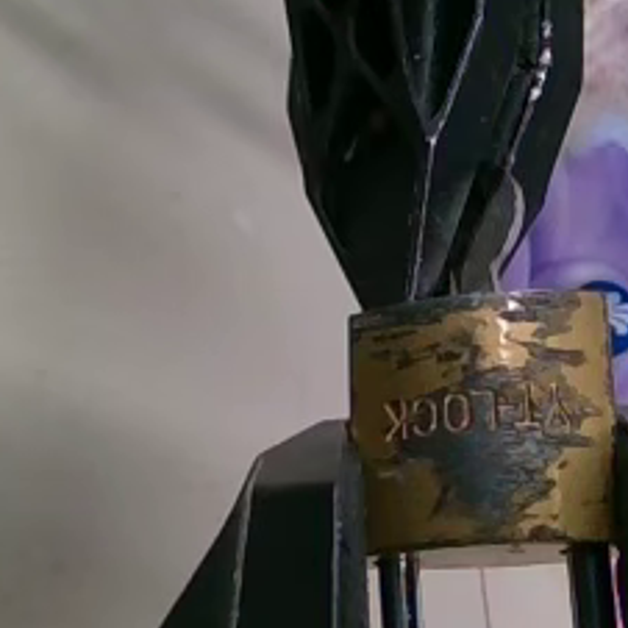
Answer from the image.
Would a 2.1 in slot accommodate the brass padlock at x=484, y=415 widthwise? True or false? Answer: true
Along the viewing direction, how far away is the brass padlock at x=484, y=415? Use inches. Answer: approx. 3.7 in
